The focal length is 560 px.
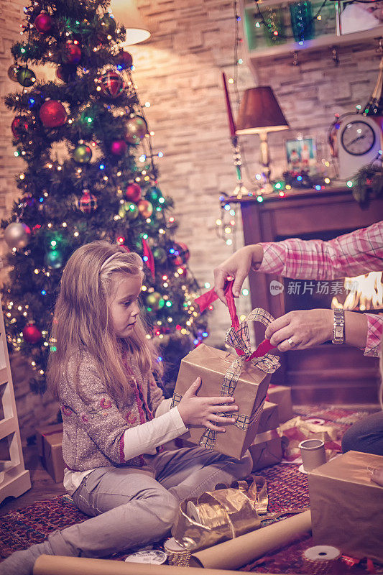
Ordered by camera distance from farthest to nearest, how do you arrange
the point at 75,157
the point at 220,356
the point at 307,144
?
the point at 307,144 → the point at 75,157 → the point at 220,356

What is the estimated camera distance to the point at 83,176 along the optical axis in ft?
9.57

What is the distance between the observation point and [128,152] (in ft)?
10.0

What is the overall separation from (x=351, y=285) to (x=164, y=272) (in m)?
1.13

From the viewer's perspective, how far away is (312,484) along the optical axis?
1.70 metres

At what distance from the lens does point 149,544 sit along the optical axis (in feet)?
6.24

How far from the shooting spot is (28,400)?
3414 millimetres

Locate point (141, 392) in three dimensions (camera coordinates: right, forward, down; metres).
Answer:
(-0.19, 2.19, 0.41)

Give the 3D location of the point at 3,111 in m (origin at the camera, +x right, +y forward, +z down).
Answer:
(-1.14, 3.38, -1.06)

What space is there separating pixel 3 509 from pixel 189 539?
1.00 meters

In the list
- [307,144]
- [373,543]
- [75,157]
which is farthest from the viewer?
[307,144]

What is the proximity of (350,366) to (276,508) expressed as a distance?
146cm

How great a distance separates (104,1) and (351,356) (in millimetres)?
2435

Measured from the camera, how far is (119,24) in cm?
348

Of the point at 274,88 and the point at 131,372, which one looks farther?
the point at 274,88

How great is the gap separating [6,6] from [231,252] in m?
2.15

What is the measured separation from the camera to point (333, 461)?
5.81 feet

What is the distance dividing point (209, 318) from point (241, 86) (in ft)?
5.47

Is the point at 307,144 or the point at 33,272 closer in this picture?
the point at 33,272

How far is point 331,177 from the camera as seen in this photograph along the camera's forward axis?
148 inches

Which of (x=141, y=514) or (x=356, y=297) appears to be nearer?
(x=141, y=514)

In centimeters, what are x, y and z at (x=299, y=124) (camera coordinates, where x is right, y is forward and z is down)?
(74, 381, -111)

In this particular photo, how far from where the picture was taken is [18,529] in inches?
85.7
